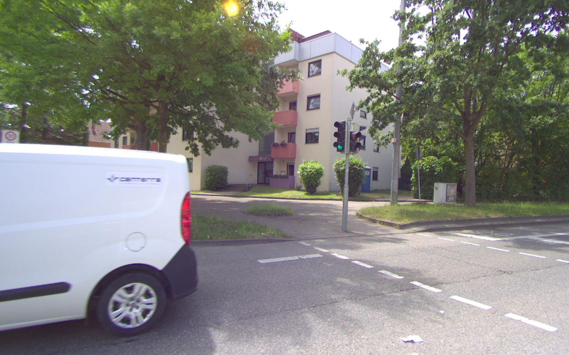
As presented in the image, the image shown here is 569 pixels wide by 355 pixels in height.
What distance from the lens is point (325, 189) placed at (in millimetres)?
24368

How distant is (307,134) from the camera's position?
93.0 feet

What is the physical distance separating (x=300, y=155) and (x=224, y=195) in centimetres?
2368

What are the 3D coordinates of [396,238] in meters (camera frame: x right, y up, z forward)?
(3.05, -1.60, 8.58)

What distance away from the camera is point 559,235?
936cm

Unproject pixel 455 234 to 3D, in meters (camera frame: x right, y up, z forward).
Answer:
(5.05, -1.62, 9.25)

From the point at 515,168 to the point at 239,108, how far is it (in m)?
22.4

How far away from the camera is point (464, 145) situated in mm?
14675

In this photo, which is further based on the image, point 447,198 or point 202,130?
point 447,198

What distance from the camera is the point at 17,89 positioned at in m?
7.14

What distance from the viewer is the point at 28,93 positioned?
23.6 ft

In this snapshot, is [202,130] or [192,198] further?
[202,130]

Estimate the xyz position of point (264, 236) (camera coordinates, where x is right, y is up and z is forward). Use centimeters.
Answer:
(-50, -142, 792)

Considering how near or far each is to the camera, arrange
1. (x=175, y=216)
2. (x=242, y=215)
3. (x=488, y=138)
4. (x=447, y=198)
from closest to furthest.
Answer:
(x=175, y=216) < (x=242, y=215) < (x=447, y=198) < (x=488, y=138)

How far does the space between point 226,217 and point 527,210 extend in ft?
48.8

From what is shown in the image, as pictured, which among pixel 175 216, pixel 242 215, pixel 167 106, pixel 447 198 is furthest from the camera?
pixel 447 198

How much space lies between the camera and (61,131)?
4087 centimetres

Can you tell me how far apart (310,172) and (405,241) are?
49.0ft

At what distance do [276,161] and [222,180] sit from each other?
84.3ft

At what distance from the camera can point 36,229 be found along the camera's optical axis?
2698 millimetres

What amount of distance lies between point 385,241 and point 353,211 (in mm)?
5325

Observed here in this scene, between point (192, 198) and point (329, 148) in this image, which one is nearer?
point (192, 198)

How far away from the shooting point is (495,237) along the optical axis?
8.93m
